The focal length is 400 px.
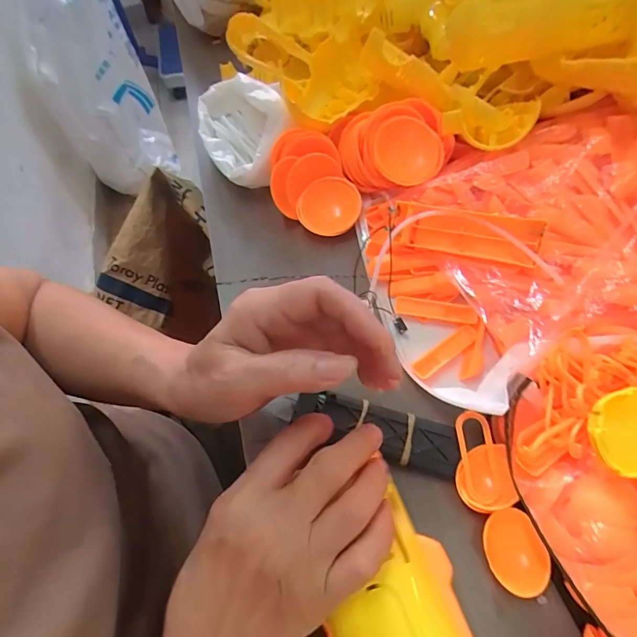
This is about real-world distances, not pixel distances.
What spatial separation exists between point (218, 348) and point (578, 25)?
0.338 m

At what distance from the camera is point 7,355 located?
0.212 m

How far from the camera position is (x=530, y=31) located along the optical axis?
0.290m

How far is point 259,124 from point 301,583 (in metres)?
0.380

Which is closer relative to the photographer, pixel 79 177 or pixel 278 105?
pixel 278 105

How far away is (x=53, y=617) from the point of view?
6.38 inches

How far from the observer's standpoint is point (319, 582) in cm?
18.0

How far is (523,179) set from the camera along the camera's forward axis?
30.6 centimetres

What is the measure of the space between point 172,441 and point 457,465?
244 millimetres

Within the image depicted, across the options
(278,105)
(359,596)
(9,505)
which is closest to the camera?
(9,505)

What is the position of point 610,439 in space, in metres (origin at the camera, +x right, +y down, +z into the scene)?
(0.149, 0.062, 0.207)

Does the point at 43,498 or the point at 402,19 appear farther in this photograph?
the point at 402,19

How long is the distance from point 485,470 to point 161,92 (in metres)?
1.933

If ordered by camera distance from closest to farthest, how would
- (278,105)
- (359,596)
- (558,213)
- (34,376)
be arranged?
1. (359,596)
2. (34,376)
3. (558,213)
4. (278,105)

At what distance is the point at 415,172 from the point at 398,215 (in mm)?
41

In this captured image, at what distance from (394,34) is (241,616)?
0.527 meters

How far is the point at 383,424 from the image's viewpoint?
26.4 cm

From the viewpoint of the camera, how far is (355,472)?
0.651 ft

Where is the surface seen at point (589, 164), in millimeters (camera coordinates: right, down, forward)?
(193, -110, 289)

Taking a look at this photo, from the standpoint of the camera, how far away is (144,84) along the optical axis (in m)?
1.393

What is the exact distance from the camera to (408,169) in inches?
13.30

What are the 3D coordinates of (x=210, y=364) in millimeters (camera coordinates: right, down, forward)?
(-52, 22, 195)

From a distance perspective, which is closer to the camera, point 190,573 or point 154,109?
point 190,573
